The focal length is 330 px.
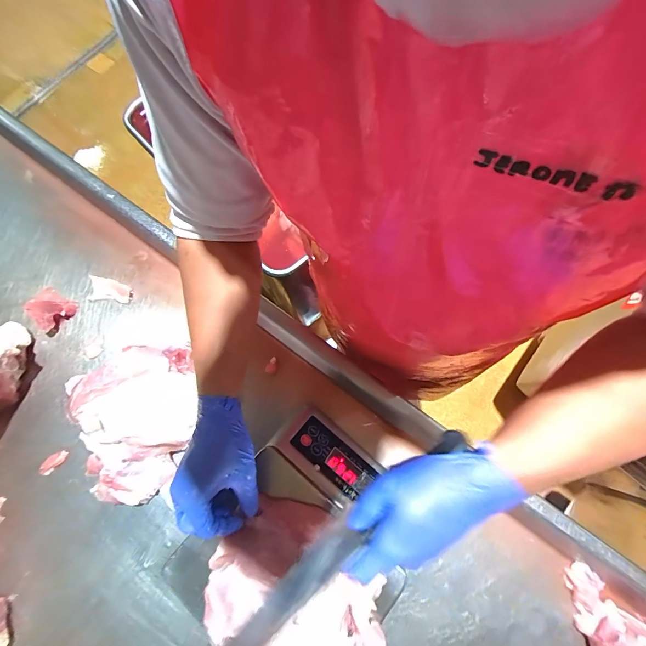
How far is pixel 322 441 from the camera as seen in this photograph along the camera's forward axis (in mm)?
464

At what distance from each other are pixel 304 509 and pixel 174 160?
0.380 meters

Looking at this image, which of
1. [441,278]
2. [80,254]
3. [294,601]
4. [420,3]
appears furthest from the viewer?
[80,254]

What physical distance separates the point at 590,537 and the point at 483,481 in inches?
14.50

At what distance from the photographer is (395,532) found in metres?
0.262

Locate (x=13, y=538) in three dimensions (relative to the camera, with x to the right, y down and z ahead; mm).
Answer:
(-460, 321, 487)

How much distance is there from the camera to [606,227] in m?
0.148

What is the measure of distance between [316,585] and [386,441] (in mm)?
255

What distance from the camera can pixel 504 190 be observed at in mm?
154

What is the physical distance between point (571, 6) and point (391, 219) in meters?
0.108

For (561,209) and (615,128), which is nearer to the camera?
(615,128)

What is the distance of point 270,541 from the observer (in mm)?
341

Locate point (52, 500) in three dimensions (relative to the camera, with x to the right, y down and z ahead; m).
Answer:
(-0.413, 0.272, 0.500)

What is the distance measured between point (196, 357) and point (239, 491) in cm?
14.9

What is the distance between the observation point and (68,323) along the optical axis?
0.561m

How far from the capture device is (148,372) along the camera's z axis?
504mm

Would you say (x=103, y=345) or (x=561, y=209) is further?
(x=103, y=345)

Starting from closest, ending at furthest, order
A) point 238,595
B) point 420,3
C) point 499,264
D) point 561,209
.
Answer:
point 420,3 < point 561,209 < point 499,264 < point 238,595

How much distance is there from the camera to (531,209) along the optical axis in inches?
6.13

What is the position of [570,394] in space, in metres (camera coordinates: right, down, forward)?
(0.195, 0.056, 0.258)

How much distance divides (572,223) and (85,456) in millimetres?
660

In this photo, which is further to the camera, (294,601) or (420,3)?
(294,601)

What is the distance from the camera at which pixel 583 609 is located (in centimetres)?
44.5
